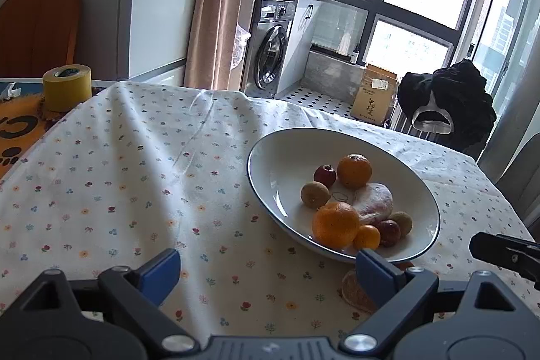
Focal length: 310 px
From the camera, how far is the white bowl located at <283, 161>?
Approximately 341 millimetres.
Before the grasp: does the small orange located at <355, 170> fit within a 20 millimetres grip aperture? True or false?
False.
